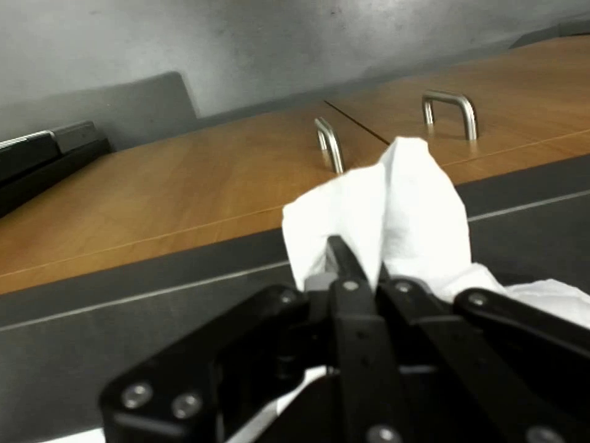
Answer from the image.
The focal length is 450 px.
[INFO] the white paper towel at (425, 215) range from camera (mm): 176
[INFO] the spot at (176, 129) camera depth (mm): 978
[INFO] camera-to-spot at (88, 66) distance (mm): 925
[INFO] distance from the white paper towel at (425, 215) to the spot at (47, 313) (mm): 157
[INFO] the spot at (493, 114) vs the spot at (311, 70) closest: spot at (493, 114)
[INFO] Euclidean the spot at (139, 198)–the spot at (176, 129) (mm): 556
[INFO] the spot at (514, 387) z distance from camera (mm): 83
